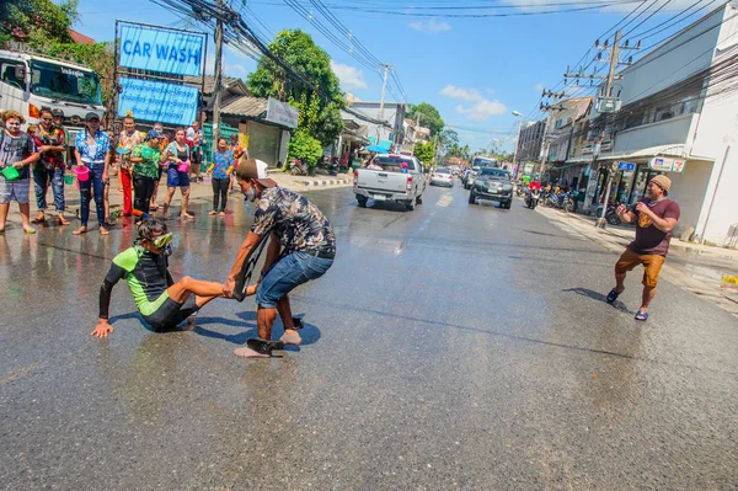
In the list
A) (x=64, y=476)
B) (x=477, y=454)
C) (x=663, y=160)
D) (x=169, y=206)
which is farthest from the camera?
(x=663, y=160)

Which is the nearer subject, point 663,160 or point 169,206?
point 169,206

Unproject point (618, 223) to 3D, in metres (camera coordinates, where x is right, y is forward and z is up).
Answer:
(10.98, 21.02, 0.98)

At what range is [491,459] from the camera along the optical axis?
272 cm

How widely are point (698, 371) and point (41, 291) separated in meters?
6.34

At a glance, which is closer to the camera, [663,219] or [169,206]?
[663,219]

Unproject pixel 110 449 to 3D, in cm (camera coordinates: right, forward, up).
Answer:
(-134, 247, -106)

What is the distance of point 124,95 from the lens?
1734 centimetres

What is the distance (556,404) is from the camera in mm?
3453

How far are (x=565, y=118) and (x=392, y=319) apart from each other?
52.6 metres

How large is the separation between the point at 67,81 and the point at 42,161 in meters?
8.85

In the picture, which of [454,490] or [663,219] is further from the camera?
[663,219]

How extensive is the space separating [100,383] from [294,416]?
131 centimetres

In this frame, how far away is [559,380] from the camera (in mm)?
3848

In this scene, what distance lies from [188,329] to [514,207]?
74.1 feet

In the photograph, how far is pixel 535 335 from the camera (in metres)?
4.90

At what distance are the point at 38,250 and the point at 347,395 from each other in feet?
16.8

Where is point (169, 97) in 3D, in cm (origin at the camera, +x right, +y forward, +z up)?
(-722, 1722, 533)

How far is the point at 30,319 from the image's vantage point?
4.02m

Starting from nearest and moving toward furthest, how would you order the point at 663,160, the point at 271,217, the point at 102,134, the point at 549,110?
the point at 271,217, the point at 102,134, the point at 663,160, the point at 549,110

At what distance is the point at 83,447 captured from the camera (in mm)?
2475

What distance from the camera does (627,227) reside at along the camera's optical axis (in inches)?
800

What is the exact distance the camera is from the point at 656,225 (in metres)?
5.54
